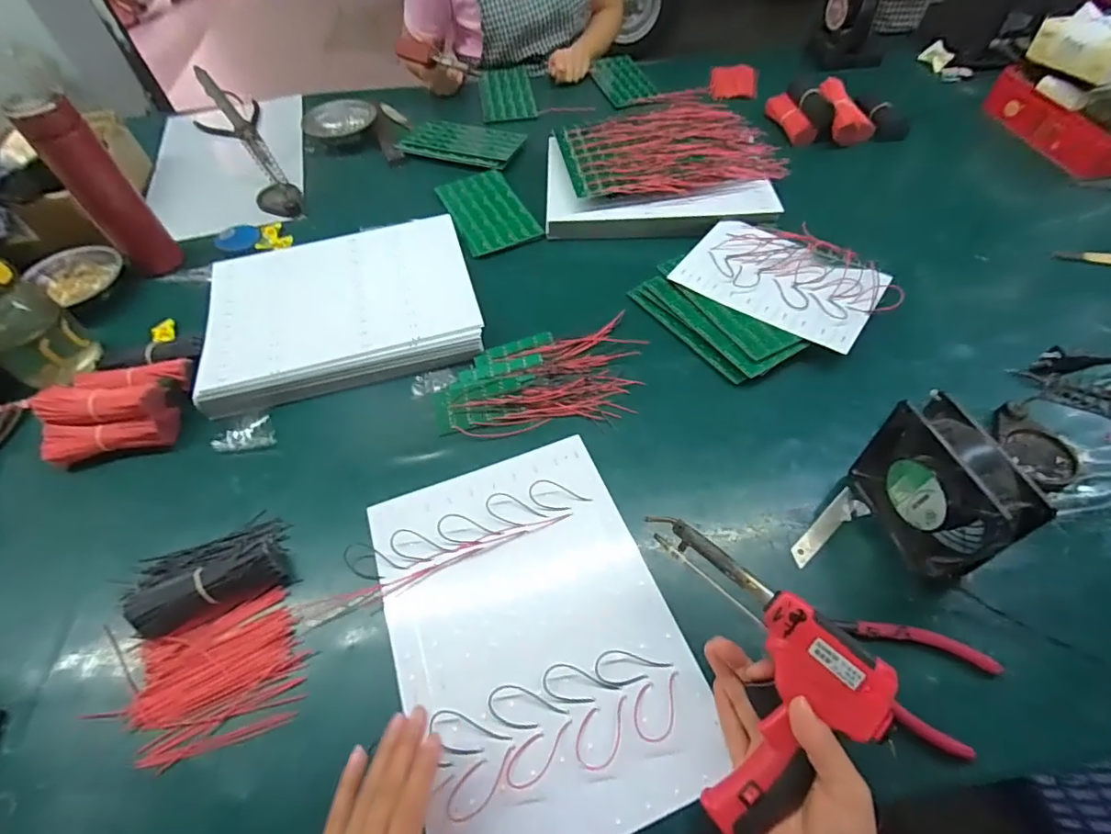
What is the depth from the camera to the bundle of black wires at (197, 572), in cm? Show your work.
Edge pixels: (122, 612), (287, 550)
Physical size parallel to the image plane ≈ 16.3 cm
Size in pixels = √((287 - 122)² + (612 - 550)²) = 176 px
Focal length ≈ 520 px
Distance = focal length × physical size / size in pixels = 520 × 16.3 / 176 = 48.2 cm
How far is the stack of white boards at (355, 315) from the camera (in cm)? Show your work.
Edge pixels: (193, 392), (484, 320)
Physical size parallel to the image plane ≈ 38.4 cm
Size in pixels = √((484 - 193)² + (392 - 320)²) = 300 px
Distance = focal length × physical size / size in pixels = 520 × 38.4 / 300 = 66.6 cm
